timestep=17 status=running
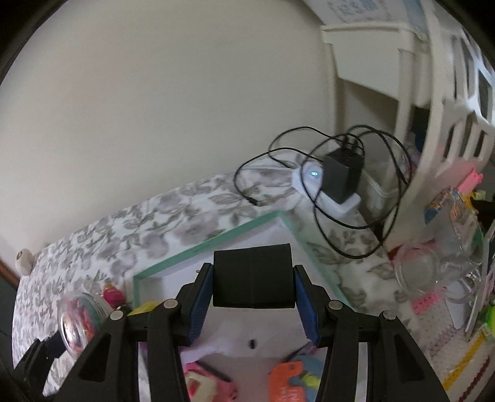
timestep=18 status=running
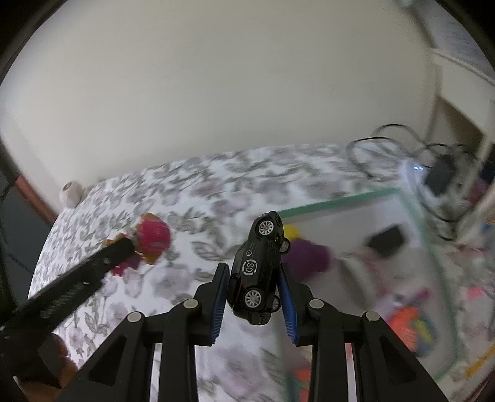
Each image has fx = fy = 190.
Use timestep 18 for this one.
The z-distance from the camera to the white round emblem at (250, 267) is eleven centimetres.
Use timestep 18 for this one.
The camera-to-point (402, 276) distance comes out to eighteen centimetres.
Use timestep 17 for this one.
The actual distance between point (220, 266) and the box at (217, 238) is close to thirteen centimetres.
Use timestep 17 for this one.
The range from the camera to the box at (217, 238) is twenty-five centimetres.
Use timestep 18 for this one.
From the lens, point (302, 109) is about thirty-five centimetres away.
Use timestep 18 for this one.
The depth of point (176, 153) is forty-seven centimetres.
